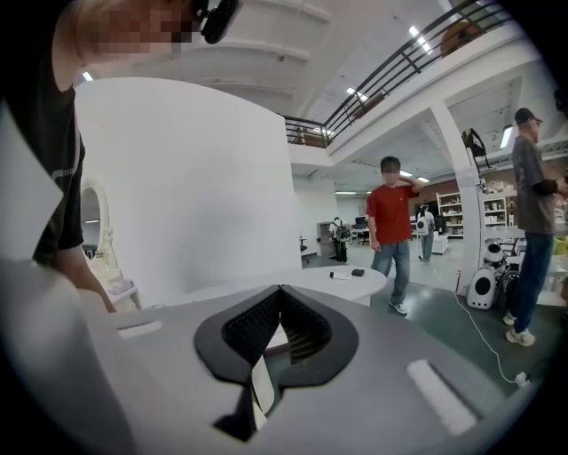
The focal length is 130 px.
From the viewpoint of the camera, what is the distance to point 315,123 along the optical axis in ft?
10.332

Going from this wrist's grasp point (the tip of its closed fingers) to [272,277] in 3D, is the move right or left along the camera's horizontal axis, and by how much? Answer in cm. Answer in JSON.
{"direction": "left", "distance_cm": 5.6}

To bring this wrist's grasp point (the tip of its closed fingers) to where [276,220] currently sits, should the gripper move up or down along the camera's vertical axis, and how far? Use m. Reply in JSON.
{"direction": "up", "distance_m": 0.061}

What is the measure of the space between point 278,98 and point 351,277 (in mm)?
6764

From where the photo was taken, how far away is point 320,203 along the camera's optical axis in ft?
15.136

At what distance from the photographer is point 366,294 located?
1.562 feet

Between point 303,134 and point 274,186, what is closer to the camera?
point 274,186

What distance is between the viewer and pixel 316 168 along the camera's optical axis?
10.502 ft

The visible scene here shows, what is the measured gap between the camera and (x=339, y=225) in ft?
13.111

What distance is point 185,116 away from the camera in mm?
765

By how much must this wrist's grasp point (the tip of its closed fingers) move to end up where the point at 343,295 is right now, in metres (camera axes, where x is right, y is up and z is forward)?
(0.270, -0.263, 0.399)

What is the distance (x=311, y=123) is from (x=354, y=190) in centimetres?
356.2

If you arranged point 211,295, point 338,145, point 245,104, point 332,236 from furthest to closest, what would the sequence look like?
point 332,236 → point 338,145 → point 245,104 → point 211,295

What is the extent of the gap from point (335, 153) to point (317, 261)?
9.180 ft

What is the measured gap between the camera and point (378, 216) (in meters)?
1.246

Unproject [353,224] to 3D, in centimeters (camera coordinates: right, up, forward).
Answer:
(327.4, -11.1, 577.4)

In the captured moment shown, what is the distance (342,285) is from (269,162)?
0.936 meters

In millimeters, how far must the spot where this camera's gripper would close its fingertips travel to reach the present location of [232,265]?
836

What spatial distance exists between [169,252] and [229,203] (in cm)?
53.2

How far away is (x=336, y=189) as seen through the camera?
5.251 m

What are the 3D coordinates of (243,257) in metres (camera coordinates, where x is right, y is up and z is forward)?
(-0.262, -0.237, 0.865)

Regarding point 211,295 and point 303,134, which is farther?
point 303,134

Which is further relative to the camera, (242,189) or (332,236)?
(332,236)

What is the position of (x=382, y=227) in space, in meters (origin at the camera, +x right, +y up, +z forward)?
(1.045, -0.063, 1.224)

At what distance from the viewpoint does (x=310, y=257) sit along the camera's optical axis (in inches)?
163.03

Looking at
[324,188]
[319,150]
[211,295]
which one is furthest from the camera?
[324,188]

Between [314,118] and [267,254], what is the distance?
24.483ft
